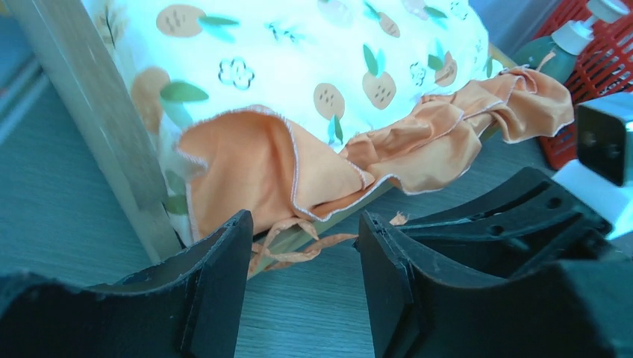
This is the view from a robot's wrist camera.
Prompt: Compute the depth of the point at (27, 226) in camera coordinates. Answer in m. Round it.
Response: 0.27

Prompt: Please compare the point at (464, 121) and the point at (626, 195) and say which is nearer to the camera.
Response: point at (626, 195)

Prompt: I'm checking: the point at (441, 57) further than 0.8 metres from the camera? (yes/no)
Response: No

Prompt: How far is the point at (287, 177) from me, looking through this camera (m)? Round it.
Response: 0.21

Prompt: Which is at less depth: the point at (477, 132) or the point at (220, 72)?
Response: point at (220, 72)

Prompt: Length of the straight line joining the point at (464, 121) and the point at (287, 177) (m)? Round it.
Response: 0.24

